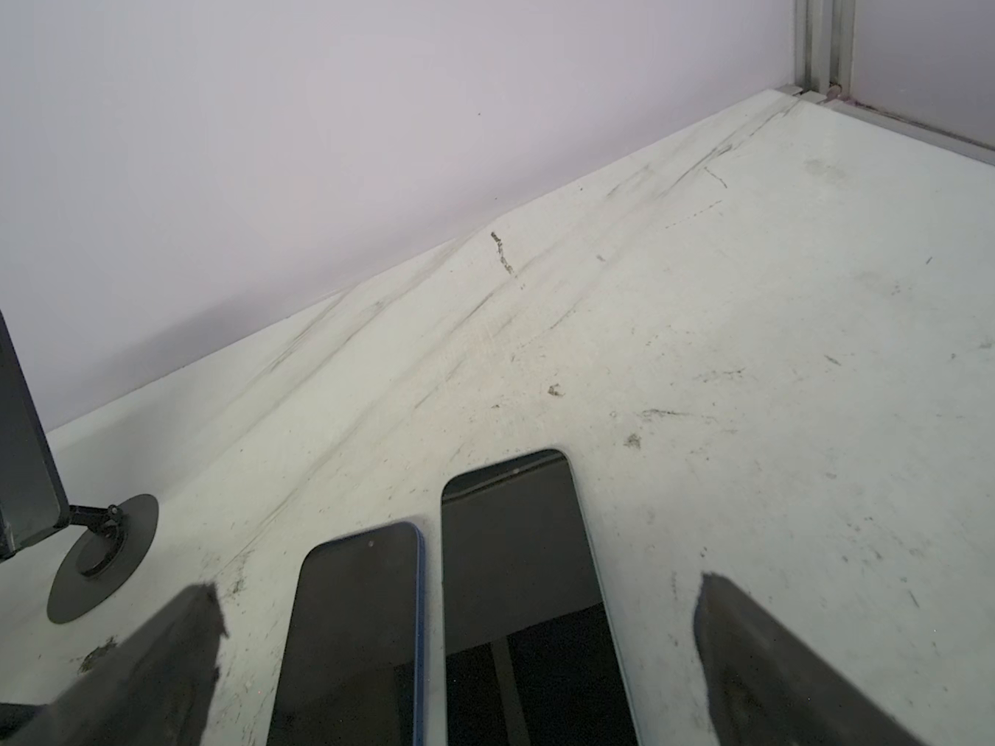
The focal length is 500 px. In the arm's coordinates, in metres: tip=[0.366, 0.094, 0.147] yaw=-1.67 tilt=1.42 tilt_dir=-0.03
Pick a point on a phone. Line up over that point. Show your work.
Phone: at (348, 711)
Going straight down, the gripper lands: below the image
Offset right in the image ≈ -0.099 m
Offset up in the image ≈ 0.032 m
Image right, in the arm's axes = (cos(yaw), sin(yaw)) = (cos(-1.67), sin(-1.67)) = (-0.099, -0.995)
Image up, in the arm's axes = (-sin(yaw), cos(yaw)) = (0.995, -0.099)
Move = offset right * image right + offset up * image up = -0.099 * (-0.099, -0.995) + 0.032 * (0.995, -0.099) = (0.042, 0.095) m
New position = tip + move = (0.366, 0.094) + (0.042, 0.095) = (0.408, 0.189) m
Length of the move = sqrt(0.042^2 + 0.095^2) = 0.104 m
Lined up already (within 0.02 m)? 0.104 >= 0.02, so no
